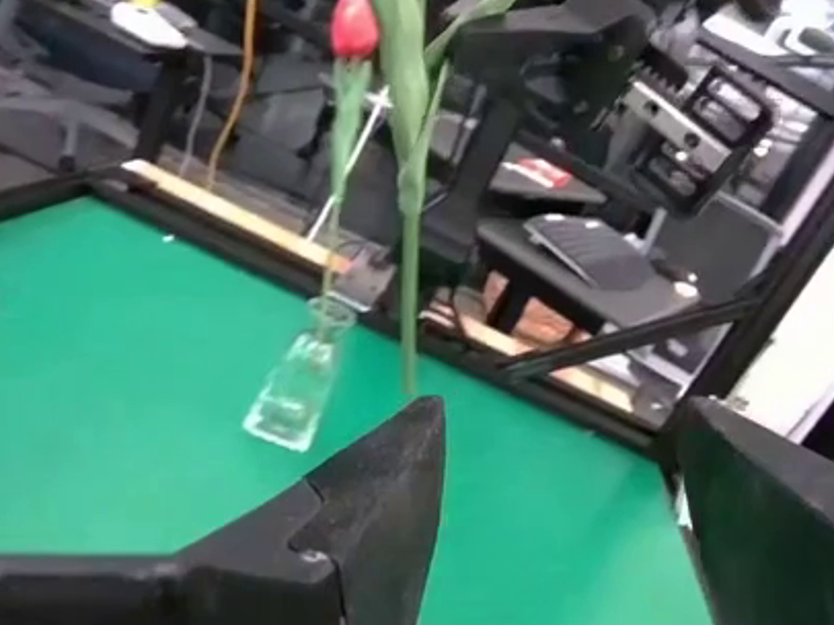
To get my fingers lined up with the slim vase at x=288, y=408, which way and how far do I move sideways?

left: 16.7 centimetres

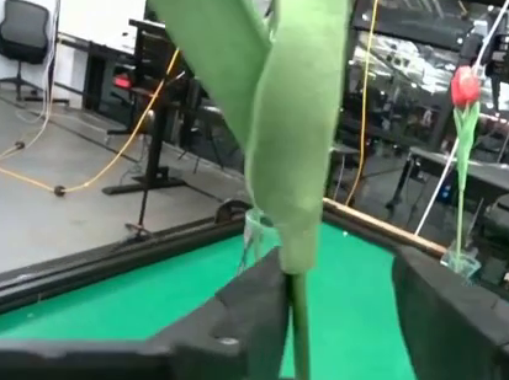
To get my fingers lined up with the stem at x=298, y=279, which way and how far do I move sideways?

left: 1.2 centimetres

